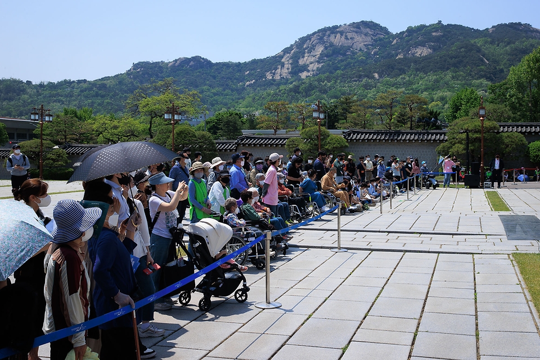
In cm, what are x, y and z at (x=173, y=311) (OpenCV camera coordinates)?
(-114, 156, 581)

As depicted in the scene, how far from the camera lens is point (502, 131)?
100 ft

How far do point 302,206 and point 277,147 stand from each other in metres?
23.3

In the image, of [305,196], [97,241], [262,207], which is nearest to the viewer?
[97,241]

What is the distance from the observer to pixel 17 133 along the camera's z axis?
56375 mm

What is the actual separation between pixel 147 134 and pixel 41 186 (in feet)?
185

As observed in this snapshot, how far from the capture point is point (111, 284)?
384 centimetres

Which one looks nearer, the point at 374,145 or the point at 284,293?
the point at 284,293

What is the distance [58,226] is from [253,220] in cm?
514

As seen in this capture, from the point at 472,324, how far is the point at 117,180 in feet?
13.3

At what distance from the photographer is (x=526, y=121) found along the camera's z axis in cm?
4153

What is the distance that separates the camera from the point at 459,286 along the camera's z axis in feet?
21.7

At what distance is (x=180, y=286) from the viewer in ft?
15.9

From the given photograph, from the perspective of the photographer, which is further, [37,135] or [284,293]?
[37,135]

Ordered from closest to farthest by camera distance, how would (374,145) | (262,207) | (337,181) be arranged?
(262,207) → (337,181) → (374,145)

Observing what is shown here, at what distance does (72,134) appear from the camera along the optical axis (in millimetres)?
43656

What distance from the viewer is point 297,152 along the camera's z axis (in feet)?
46.4

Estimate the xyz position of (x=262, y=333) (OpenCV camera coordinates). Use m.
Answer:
(-0.08, 1.56, 5.00)

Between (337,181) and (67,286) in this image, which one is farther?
(337,181)

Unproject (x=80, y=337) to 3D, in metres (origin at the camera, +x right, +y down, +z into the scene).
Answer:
(-1.32, 1.10, 3.43)

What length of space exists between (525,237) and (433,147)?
24.1 m

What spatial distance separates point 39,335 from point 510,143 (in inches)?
1176

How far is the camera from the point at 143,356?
174 inches
